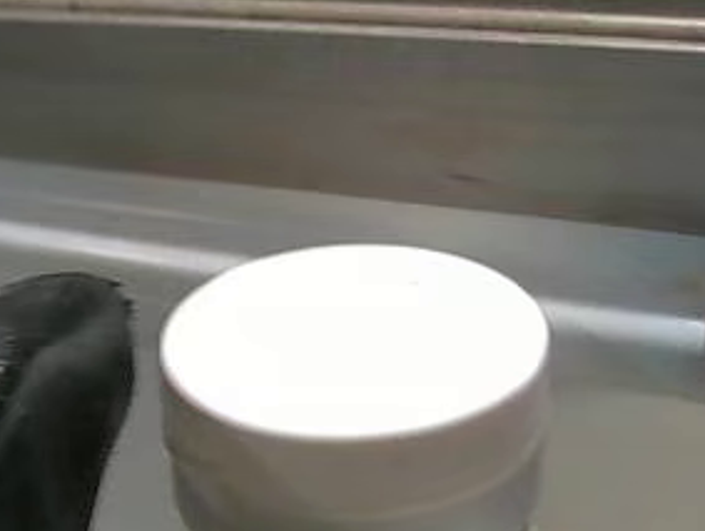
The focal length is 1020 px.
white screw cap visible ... Yes
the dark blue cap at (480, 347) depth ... Not found
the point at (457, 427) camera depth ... 0.079 m
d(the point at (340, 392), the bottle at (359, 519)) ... 0.011 m
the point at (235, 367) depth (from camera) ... 0.084 m
